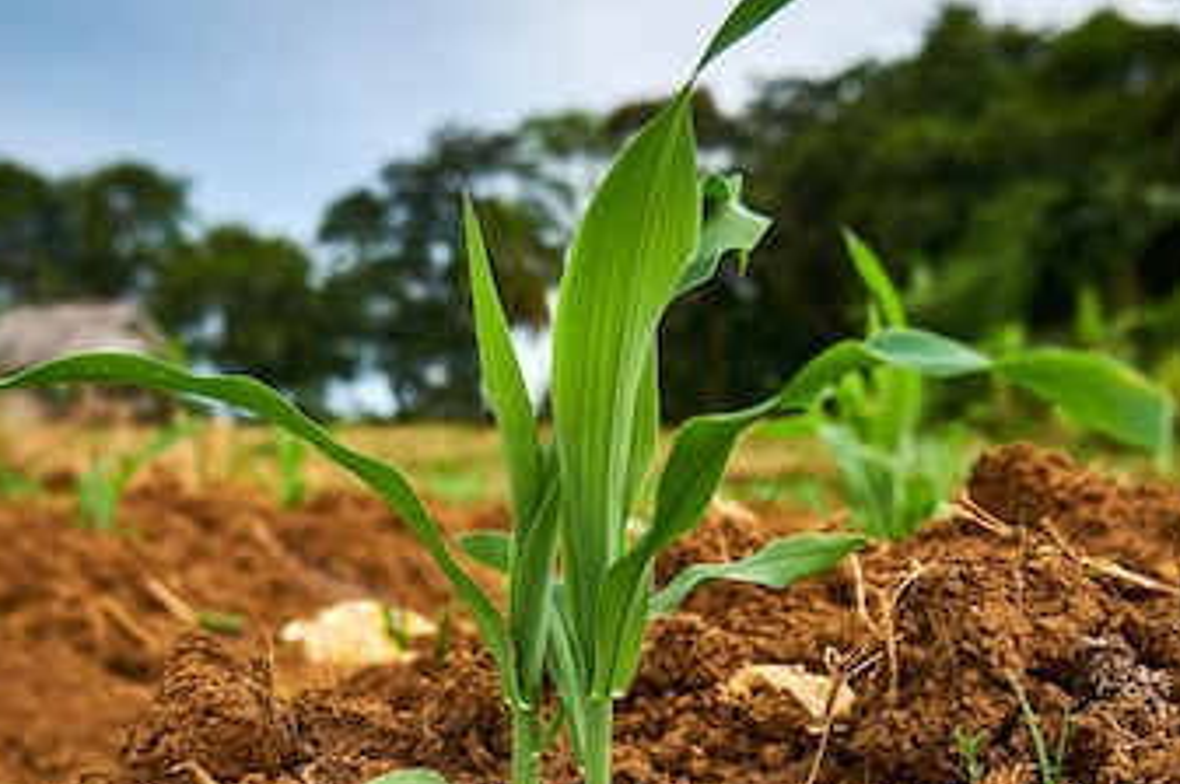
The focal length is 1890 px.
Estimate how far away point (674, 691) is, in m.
0.58
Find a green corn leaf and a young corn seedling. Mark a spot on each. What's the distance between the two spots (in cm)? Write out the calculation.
Green corn leaf: pixel (614, 344), depth: about 46.3 cm
Young corn seedling: pixel (593, 446), depth: about 46.9 cm
Difference across the image: about 2.5 cm
Depth difference = 46.9 - 46.3 = 0.6 cm
Total distance = sqrt(difference across the image^2 + depth difference^2) = sqrt(2.5^2 + 0.6^2) = 2.6 cm
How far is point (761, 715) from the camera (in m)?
0.54
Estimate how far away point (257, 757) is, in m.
0.54
